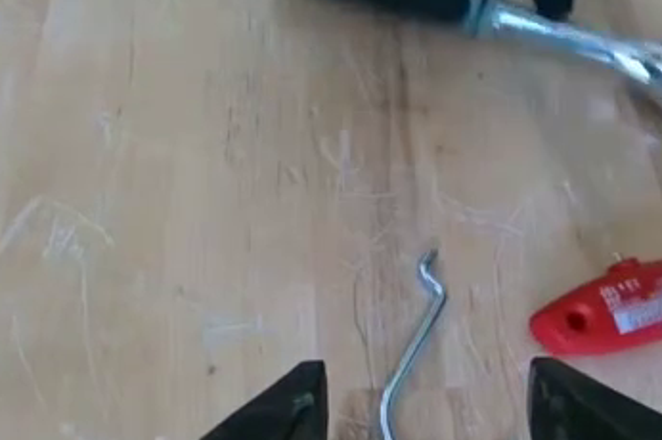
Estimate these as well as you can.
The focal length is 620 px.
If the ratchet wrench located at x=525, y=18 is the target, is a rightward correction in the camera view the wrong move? no
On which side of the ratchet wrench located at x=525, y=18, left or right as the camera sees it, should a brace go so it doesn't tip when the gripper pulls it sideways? left
